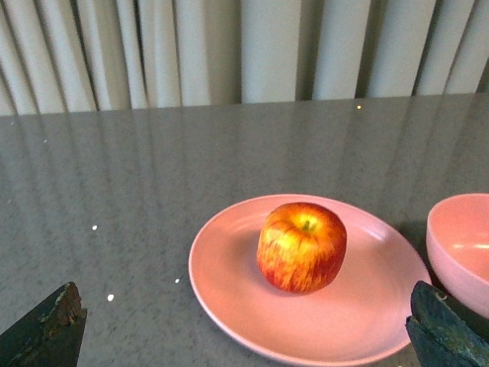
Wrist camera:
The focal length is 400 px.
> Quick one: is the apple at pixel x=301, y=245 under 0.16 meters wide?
Yes.
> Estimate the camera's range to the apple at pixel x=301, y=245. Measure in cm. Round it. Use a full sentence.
The apple at pixel x=301, y=245 sits 29 centimeters from the camera.
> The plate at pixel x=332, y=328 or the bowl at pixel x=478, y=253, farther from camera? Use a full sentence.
Of the plate at pixel x=332, y=328 and the bowl at pixel x=478, y=253, the camera is farther from the bowl.
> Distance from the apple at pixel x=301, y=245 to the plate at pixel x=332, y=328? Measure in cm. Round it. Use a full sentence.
A string stretched from the plate at pixel x=332, y=328 to the apple at pixel x=301, y=245 would measure 7 centimeters.
